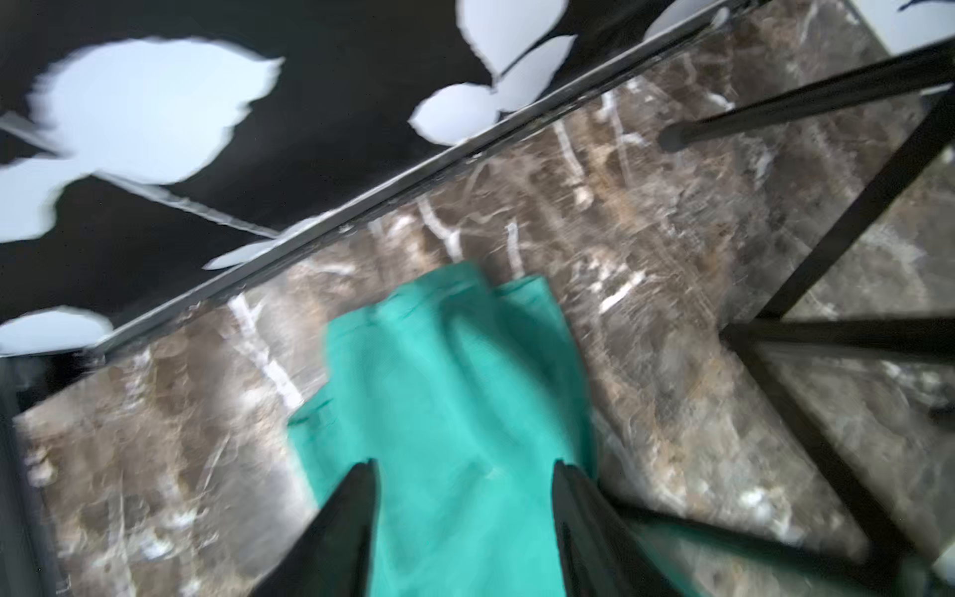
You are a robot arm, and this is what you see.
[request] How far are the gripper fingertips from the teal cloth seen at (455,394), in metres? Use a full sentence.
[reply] Measured at the fingertips, my distance to the teal cloth seen at (455,394) is 0.096 m.
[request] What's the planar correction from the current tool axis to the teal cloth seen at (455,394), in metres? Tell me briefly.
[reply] Move 0.008 m left and 0.048 m down.
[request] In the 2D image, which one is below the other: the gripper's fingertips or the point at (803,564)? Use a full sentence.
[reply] The point at (803,564) appears below the gripper's fingertips in the 2D image.
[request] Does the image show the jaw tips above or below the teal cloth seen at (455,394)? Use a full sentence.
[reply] The jaw tips appear below the teal cloth seen at (455,394) in the image.
